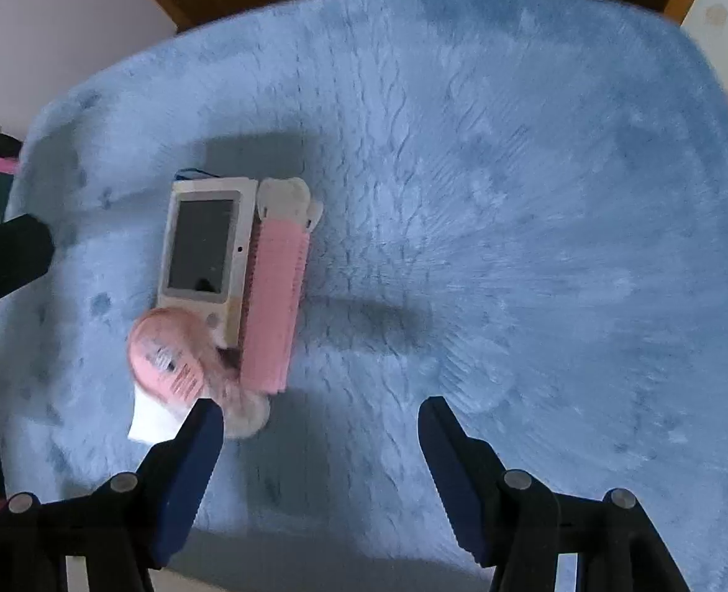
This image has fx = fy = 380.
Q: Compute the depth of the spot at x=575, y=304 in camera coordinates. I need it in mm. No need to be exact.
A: 170 mm
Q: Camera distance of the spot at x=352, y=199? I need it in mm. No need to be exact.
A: 196 mm
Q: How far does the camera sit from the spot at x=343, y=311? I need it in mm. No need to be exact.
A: 189 mm
